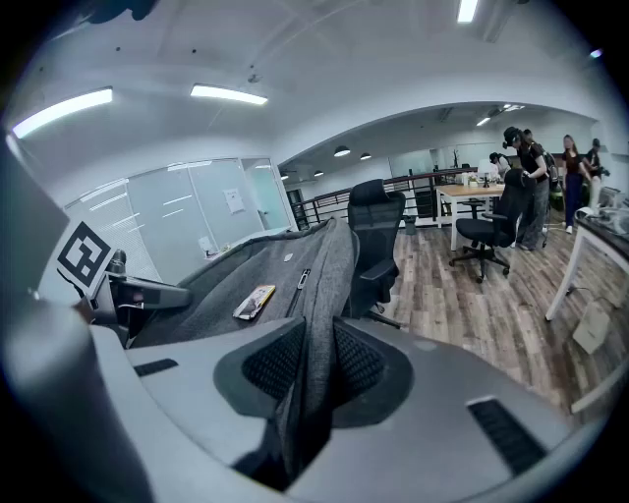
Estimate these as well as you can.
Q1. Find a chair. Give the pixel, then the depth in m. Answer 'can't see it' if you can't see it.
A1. column 378, row 236, 0.98 m

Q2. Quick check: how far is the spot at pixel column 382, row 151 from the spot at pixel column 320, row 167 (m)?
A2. 2.67 m

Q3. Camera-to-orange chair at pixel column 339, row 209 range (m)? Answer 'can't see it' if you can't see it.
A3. can't see it

